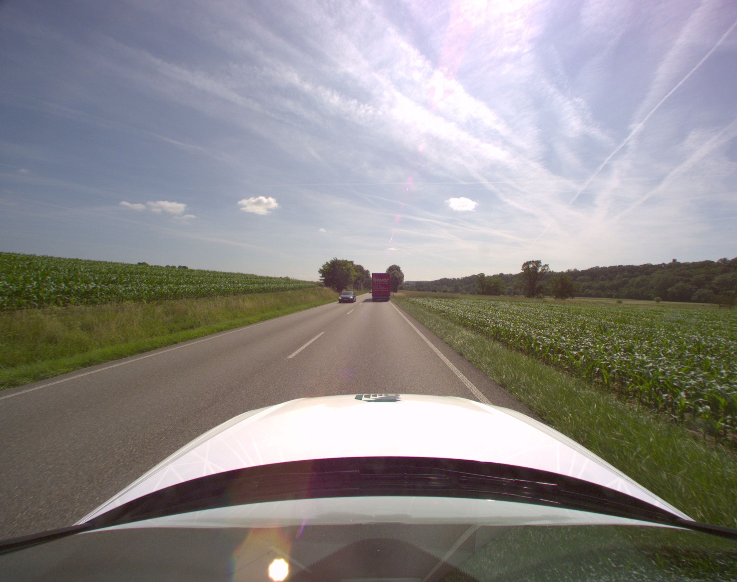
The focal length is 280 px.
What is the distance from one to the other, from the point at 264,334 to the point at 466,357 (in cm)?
697

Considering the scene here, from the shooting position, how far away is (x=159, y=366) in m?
5.78

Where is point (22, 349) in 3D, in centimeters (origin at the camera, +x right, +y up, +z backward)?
(-825, -138, -647)

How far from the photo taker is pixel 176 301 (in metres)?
15.0

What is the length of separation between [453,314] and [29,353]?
17.8 m

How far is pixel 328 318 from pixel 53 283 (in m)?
11.4

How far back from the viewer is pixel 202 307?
13759mm

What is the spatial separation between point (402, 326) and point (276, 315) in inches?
341

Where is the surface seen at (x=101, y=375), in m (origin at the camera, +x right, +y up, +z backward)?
(-5.07, -1.59, -5.14)

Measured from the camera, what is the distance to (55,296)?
1037 centimetres

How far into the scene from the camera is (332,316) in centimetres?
1658

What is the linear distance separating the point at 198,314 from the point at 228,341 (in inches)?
241

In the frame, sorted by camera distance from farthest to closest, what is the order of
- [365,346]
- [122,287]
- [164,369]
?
[122,287], [365,346], [164,369]

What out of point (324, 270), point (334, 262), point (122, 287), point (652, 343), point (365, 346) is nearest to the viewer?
point (365, 346)

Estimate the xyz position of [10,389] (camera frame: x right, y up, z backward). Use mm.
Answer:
(-5935, -1623, -4512)

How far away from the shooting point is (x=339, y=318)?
587 inches

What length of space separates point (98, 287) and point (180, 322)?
3894 millimetres

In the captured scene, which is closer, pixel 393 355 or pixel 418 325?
pixel 393 355

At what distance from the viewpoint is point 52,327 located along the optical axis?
24.8 ft

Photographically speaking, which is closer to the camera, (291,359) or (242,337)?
(291,359)

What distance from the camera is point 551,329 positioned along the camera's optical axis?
12144 mm

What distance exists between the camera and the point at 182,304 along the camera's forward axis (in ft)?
47.5
